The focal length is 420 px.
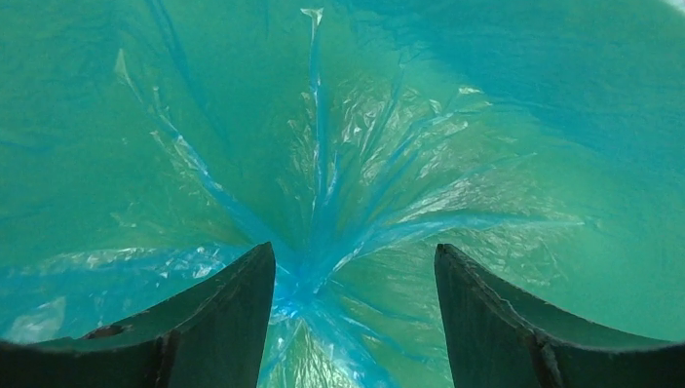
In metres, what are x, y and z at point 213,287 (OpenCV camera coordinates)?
(-0.031, 0.022, 0.101)

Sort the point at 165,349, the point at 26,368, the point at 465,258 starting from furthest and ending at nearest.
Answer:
the point at 465,258 → the point at 165,349 → the point at 26,368

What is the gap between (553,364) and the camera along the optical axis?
0.059 meters

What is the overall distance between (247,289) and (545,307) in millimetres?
72

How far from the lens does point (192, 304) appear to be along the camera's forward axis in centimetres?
9.1

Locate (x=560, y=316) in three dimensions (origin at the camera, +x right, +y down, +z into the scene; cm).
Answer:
(4.3, 2.4, 8.1)

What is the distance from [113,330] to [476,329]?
0.076 meters

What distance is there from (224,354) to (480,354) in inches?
2.26

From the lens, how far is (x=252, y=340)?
4.66 inches

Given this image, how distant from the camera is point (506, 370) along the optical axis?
0.077m

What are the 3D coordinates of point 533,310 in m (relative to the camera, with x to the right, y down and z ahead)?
(0.039, 0.024, 0.085)

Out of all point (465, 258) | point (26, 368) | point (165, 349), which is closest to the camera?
point (26, 368)

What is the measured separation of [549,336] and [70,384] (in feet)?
0.221

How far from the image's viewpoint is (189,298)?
0.095 metres

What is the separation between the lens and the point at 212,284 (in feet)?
0.341

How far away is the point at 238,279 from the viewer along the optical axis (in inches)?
4.22

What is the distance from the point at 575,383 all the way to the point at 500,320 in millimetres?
28

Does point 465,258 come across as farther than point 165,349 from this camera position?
Yes

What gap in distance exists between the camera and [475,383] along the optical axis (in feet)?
0.318

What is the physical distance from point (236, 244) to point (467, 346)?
0.369 ft

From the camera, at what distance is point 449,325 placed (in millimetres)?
124

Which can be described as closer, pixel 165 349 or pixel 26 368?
pixel 26 368
